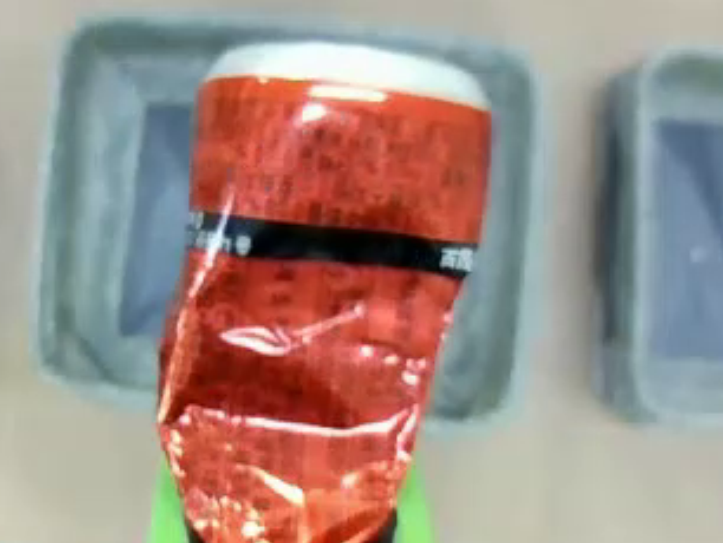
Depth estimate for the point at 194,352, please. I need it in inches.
Approx. 5.2in.
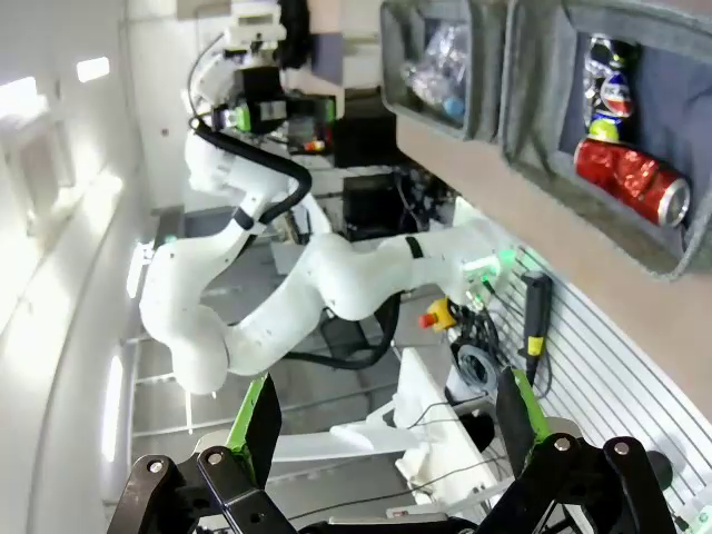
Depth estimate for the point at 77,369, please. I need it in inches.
Approx. 91.1in.
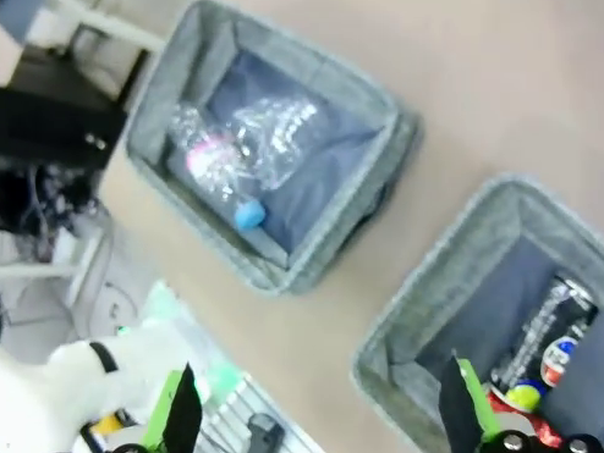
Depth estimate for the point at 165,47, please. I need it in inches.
Approx. 18.7in.
